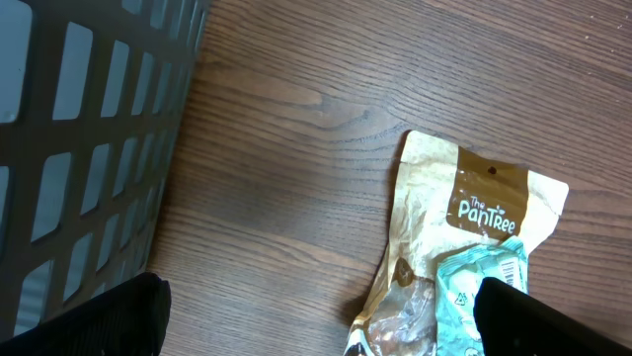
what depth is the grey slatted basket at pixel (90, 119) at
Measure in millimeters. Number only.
112
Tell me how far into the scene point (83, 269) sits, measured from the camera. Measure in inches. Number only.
5.3
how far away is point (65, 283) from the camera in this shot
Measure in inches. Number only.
4.8
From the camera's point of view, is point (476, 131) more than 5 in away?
yes
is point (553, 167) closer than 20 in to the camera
yes
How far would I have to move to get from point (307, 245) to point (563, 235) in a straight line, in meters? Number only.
0.231
